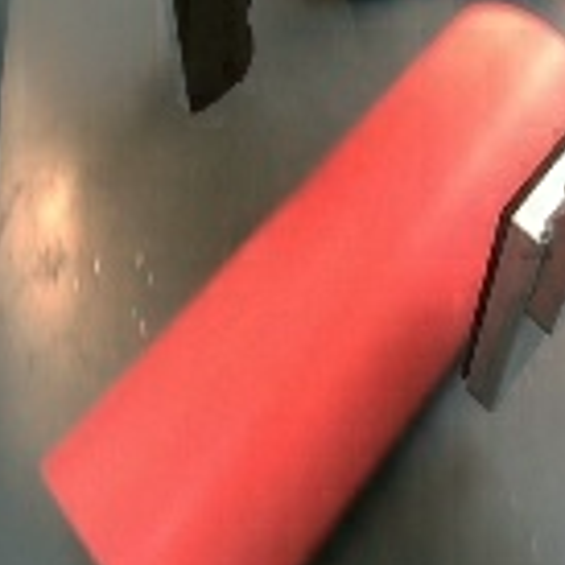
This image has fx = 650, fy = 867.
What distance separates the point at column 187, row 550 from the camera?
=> About 12.0 centimeters from the camera.
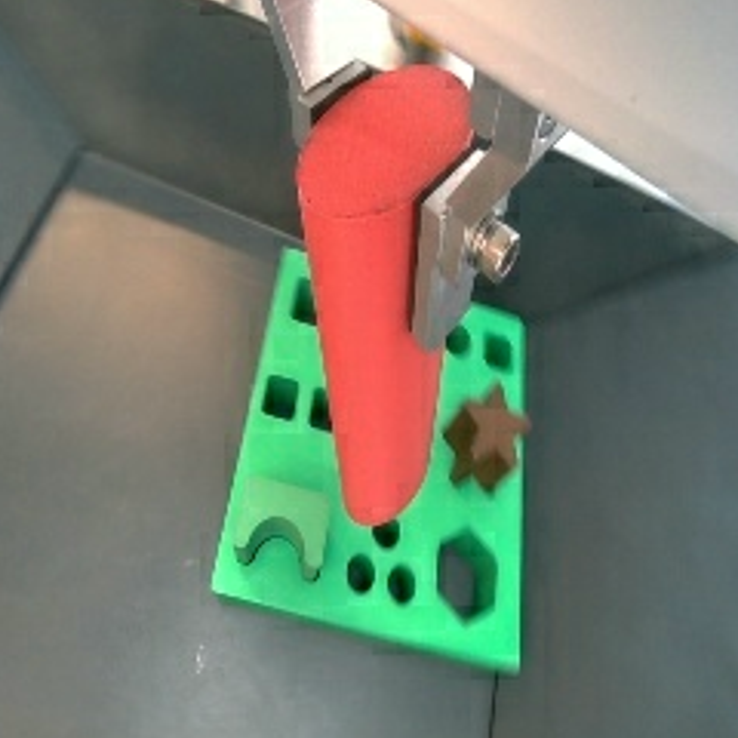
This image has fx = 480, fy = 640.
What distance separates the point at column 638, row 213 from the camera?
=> About 41.2 centimeters from the camera.
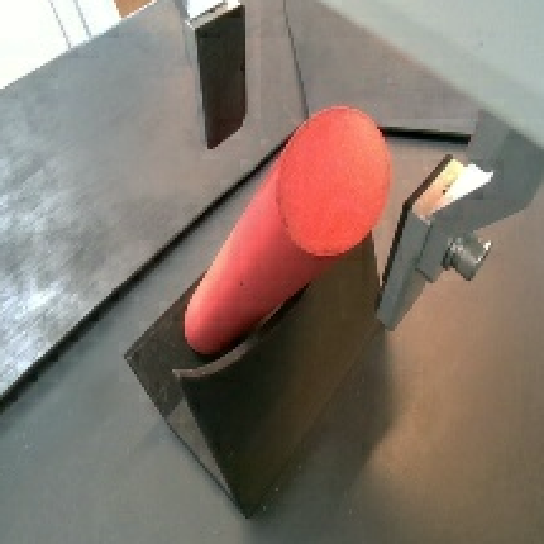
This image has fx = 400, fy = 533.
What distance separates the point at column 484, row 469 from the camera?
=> About 16.7 centimeters from the camera.
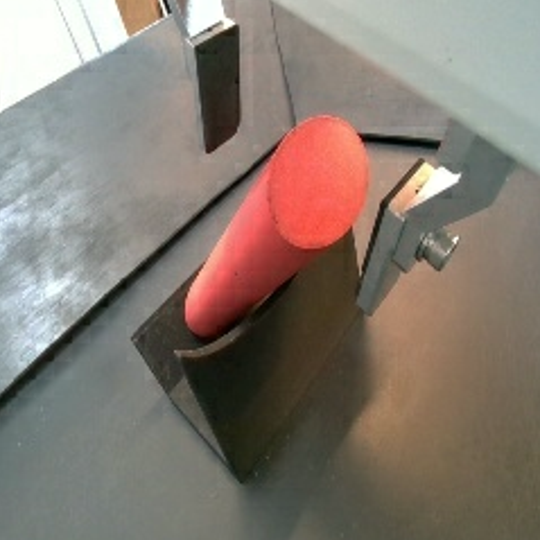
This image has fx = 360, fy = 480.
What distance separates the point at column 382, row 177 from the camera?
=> About 33.9 centimeters from the camera.
